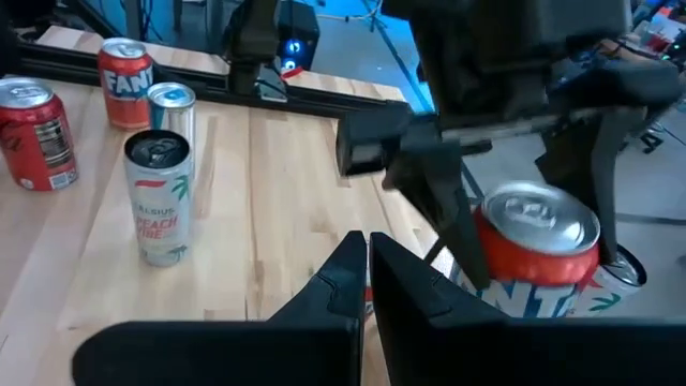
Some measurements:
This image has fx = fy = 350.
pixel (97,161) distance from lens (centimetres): 48
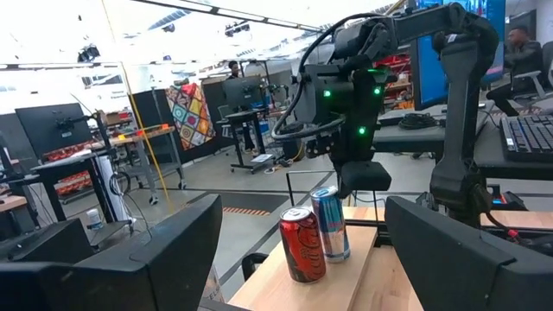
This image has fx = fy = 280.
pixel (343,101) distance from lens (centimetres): 38
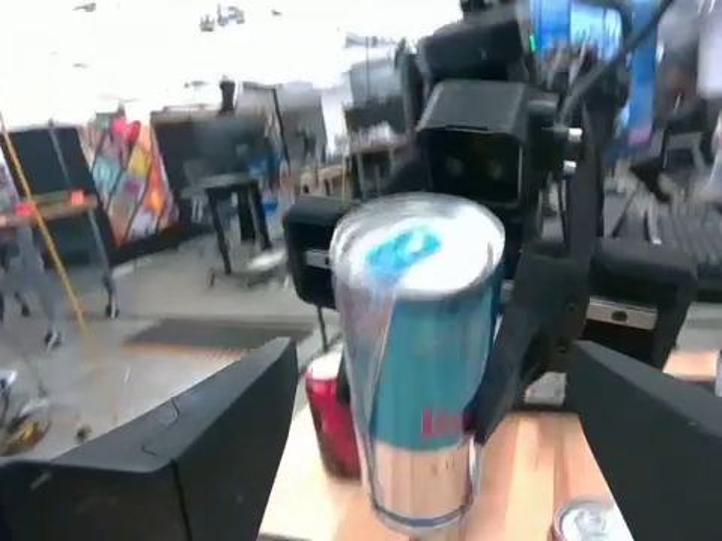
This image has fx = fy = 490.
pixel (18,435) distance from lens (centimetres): 252
